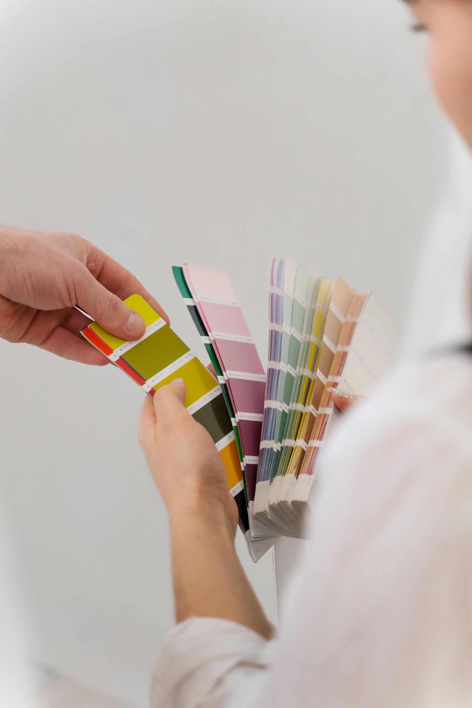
Tell me the distance from the camera to the pink paint swatch.
A. 580 millimeters
B. 2185 millimeters
C. 1126 millimeters
D. 299 millimeters
=> A
